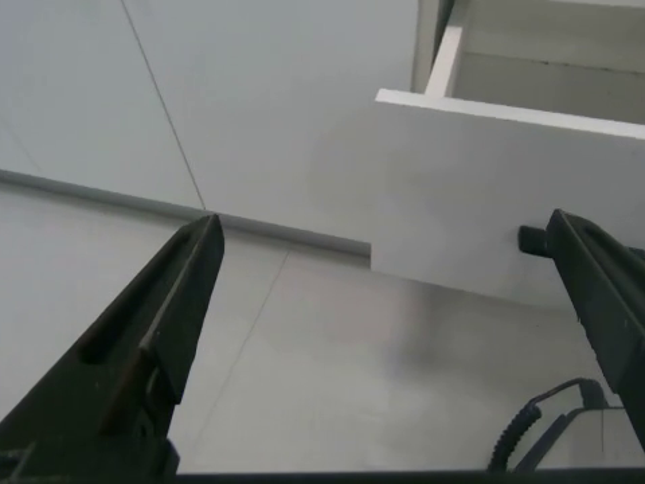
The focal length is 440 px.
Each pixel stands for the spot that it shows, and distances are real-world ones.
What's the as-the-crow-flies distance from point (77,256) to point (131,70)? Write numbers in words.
forty-eight centimetres
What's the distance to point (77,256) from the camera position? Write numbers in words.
ninety-eight centimetres
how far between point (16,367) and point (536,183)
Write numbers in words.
ninety-one centimetres
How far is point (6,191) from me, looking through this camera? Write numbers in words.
one hundred twelve centimetres
